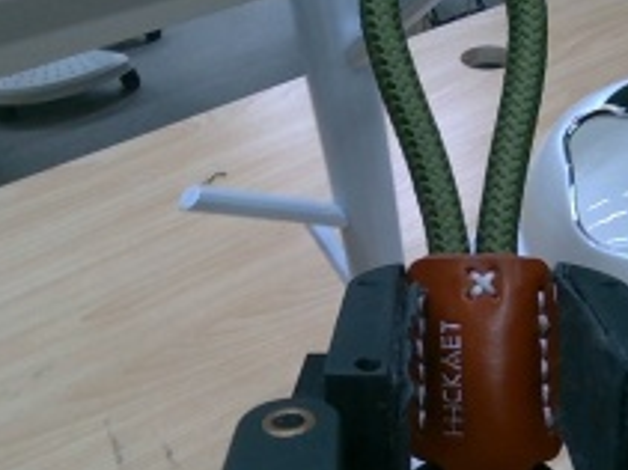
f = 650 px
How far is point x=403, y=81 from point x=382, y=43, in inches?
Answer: 0.3 inches
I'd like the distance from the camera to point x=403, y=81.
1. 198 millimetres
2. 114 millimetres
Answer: 2
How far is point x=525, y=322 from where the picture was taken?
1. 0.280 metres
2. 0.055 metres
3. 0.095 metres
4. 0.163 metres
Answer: 3
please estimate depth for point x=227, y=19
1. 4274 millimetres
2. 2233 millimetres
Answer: 2
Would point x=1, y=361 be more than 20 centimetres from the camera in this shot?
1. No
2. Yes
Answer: 2
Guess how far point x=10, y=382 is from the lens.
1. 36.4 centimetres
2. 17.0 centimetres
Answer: 1
